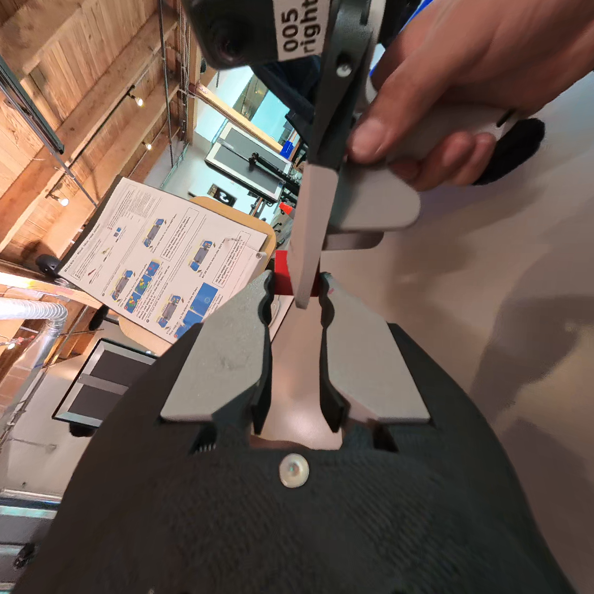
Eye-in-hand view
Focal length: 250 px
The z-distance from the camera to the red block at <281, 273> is 14.0 cm.
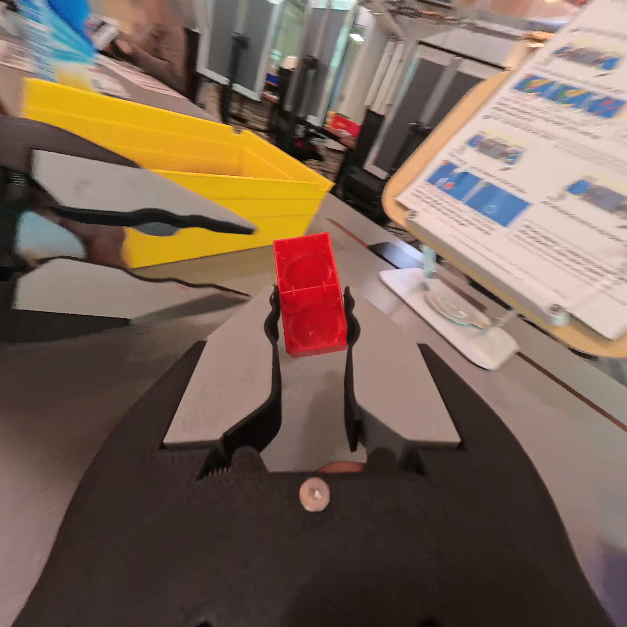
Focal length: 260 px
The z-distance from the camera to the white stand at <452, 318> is 42.2 cm.
